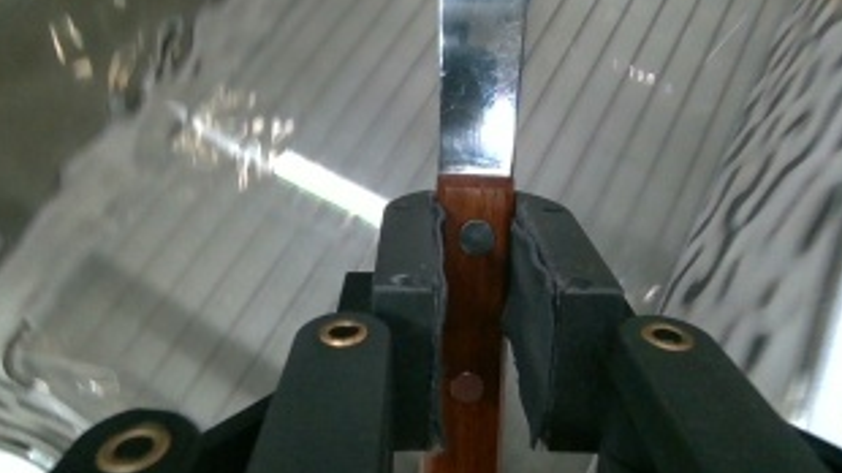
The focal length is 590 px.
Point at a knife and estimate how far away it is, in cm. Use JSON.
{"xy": [482, 69], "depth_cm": 8.5}
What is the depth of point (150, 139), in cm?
18.0
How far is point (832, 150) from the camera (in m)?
0.118
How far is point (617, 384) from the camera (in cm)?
6.7
